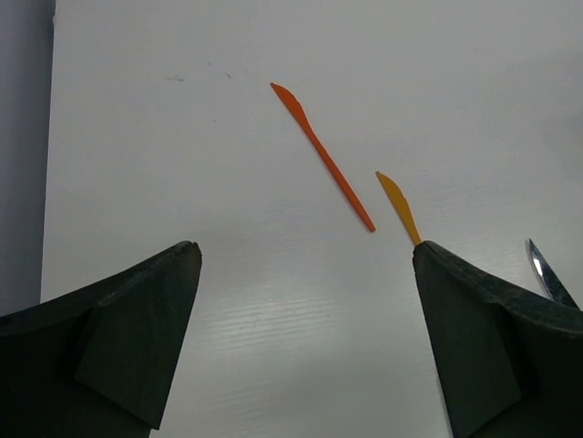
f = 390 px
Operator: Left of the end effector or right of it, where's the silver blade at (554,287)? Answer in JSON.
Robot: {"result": "right"}
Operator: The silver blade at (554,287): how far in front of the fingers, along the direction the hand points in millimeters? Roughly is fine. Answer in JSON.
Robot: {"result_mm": 77}
